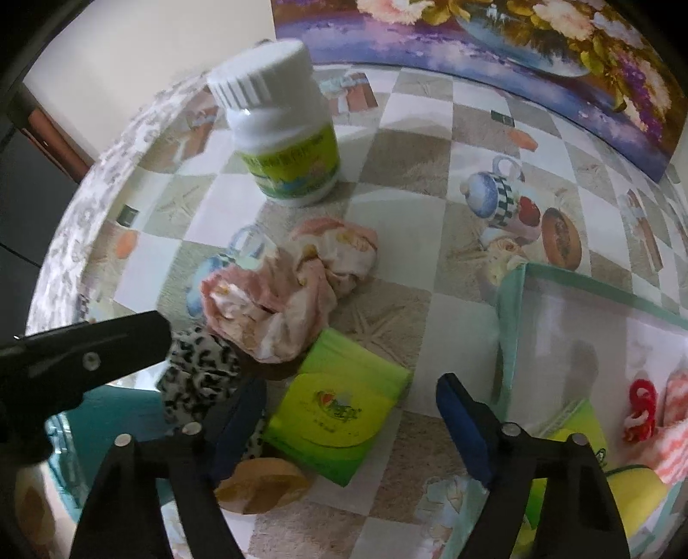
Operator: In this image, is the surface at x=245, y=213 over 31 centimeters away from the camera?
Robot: No.
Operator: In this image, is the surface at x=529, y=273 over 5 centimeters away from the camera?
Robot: Yes.
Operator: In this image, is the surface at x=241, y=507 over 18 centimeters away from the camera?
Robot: No.
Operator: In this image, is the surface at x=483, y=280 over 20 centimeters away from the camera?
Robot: No.
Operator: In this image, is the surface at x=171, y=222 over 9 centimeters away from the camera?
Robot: Yes.
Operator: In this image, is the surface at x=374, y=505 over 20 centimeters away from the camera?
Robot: No.
